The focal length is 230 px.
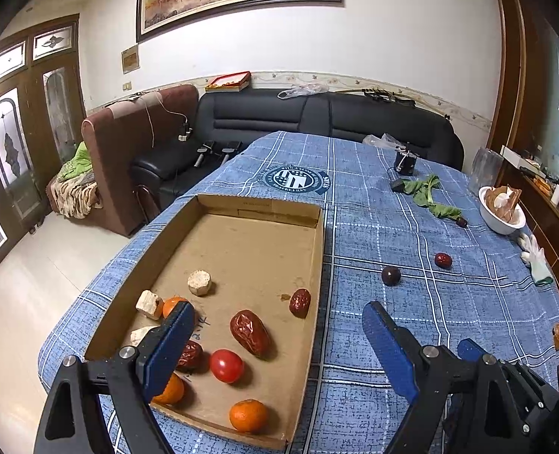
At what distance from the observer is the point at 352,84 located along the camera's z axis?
1.290m

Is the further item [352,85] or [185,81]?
[185,81]

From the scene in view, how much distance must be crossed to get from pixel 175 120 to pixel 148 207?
0.669 m

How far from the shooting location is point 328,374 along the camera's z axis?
180 mm

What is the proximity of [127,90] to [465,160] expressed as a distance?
320.0 centimetres

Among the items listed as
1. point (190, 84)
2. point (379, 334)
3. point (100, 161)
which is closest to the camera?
point (379, 334)

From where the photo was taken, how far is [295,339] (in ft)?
0.692

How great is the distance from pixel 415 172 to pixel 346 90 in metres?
1.070

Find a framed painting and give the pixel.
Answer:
(239, 6)

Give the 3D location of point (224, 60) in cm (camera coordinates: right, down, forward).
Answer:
(-43.0, -131.8, 143.5)

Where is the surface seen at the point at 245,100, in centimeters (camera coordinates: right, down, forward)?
(-22.7, -84.8, 137.1)

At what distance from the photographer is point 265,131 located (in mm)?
1397

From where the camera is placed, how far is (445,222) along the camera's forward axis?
0.378 meters

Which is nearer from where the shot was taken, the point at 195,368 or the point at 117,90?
the point at 195,368

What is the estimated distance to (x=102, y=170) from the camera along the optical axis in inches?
42.41

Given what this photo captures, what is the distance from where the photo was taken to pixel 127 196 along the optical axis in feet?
4.319

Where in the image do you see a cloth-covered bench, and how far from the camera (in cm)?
[346,299], 25.3 cm

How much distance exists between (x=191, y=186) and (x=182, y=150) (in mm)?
366

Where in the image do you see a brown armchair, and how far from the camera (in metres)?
(130, 143), 1.185 metres

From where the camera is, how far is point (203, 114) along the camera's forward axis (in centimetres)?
148.0

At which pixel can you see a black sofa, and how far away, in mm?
(317, 114), 1266 mm
